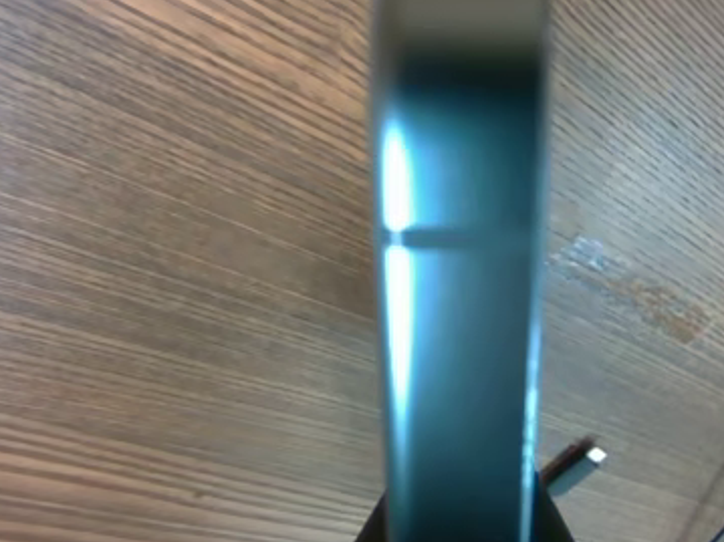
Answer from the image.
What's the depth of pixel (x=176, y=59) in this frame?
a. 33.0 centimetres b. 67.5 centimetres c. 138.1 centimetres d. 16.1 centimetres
d.

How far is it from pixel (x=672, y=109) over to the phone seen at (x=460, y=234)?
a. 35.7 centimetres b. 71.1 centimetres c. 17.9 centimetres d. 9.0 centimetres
c.

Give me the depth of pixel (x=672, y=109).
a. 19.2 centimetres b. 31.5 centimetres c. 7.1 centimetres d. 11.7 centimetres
a.

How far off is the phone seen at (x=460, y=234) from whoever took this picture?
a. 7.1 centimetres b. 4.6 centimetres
b.

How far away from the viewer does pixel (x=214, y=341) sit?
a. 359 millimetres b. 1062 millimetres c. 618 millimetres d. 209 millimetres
d.

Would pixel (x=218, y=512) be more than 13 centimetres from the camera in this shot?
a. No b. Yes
b.

